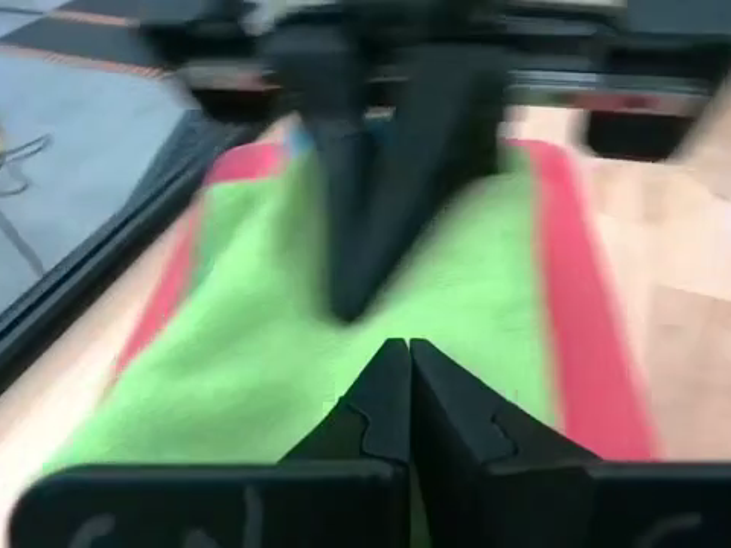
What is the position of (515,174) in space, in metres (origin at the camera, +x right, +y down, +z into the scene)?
(0.048, -0.032, 0.158)

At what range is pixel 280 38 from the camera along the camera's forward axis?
0.488ft

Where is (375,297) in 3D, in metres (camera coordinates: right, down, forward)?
(0.003, 0.006, 0.129)

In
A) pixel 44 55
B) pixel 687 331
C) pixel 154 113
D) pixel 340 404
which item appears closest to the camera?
pixel 340 404

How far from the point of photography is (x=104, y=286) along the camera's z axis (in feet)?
1.009

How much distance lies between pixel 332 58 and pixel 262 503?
131 millimetres

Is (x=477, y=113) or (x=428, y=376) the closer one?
(x=428, y=376)

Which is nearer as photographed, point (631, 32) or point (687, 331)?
point (631, 32)

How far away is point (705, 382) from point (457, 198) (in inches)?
6.67

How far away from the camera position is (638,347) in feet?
0.801

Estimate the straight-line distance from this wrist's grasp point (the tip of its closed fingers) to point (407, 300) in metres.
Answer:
0.028

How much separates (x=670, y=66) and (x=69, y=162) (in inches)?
97.92

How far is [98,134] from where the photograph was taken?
2.292 m

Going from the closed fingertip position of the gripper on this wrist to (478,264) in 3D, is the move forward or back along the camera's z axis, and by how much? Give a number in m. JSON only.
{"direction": "forward", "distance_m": 0.030}

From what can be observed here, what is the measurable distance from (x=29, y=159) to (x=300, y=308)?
2.605m

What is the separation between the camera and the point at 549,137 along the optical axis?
373 mm

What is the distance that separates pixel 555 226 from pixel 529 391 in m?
0.134

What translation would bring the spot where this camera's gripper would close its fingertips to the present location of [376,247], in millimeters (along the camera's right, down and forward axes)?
(-7, -27, 22)

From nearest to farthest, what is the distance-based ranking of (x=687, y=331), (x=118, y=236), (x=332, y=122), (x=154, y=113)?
(x=332, y=122), (x=687, y=331), (x=118, y=236), (x=154, y=113)

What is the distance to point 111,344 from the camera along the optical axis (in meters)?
0.277

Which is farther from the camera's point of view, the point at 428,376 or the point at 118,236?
the point at 118,236

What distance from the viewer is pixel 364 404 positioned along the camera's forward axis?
74 mm

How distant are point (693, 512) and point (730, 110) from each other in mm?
449

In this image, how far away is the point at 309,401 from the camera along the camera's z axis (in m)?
0.119

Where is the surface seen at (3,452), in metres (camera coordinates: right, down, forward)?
(-0.177, 0.088, 0.237)

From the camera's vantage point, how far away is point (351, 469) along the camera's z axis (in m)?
0.035

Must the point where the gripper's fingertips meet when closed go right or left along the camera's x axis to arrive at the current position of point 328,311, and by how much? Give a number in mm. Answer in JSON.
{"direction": "left", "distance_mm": 20}
